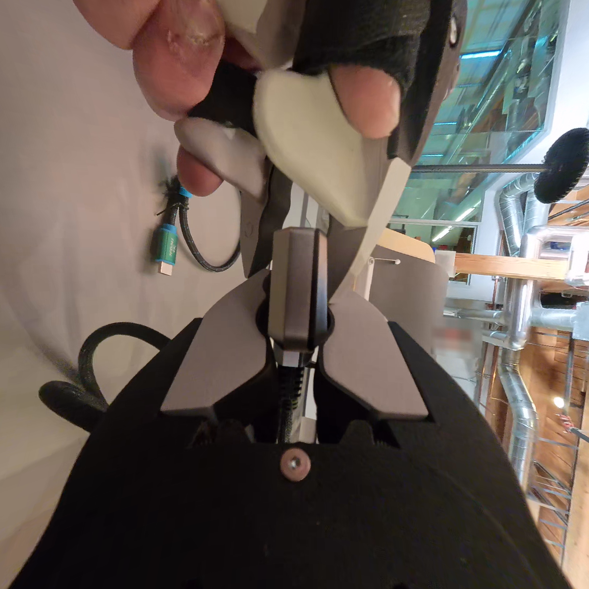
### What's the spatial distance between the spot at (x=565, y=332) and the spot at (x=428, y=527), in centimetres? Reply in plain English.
distance from the spot at (x=565, y=332) to the spot at (x=428, y=527) is roughly 460.7 centimetres

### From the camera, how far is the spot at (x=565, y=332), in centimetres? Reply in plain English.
The camera sees the spot at (x=565, y=332) at a depth of 312.0 centimetres.

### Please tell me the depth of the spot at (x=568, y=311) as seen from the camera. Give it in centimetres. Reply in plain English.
Relative to the camera, the spot at (x=568, y=311) sits at a depth of 228.6 centimetres.

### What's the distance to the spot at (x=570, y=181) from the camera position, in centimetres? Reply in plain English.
The range from the camera to the spot at (x=570, y=181) is 141.6 centimetres.

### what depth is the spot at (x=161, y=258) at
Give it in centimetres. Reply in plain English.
From the lens, the spot at (x=161, y=258) is about 19.9 centimetres away.

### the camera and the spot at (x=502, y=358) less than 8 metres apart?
Yes

